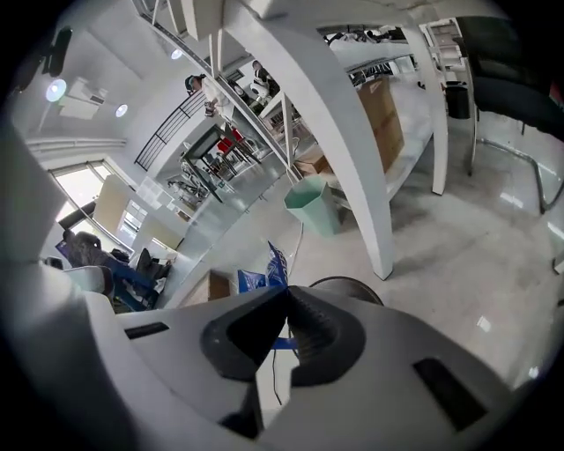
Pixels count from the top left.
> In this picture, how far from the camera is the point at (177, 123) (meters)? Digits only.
3.647
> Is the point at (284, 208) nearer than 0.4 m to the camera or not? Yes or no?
no
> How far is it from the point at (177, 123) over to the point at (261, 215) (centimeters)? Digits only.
623.4
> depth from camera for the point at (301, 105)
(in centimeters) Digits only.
11.9
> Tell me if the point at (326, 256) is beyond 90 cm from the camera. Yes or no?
no
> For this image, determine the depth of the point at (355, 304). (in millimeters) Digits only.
68
